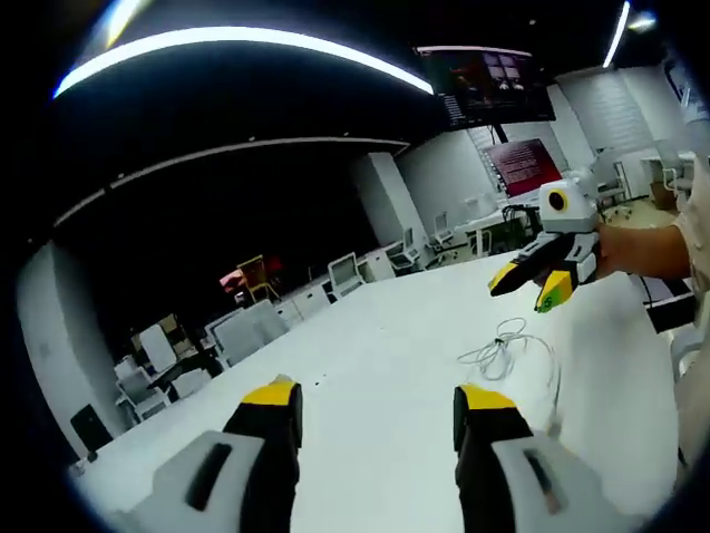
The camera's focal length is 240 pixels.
Depth to the white table @ x=378, y=333, please. In inches, please.

~23.4 inches.

So how far away from us is the spot at pixel x=418, y=358 in this picture in inches?

~15.8 inches.

Give the 3D distance separating the white table @ x=378, y=333 and the spot at pixel x=263, y=422. In inches, please.

~21.6 inches.

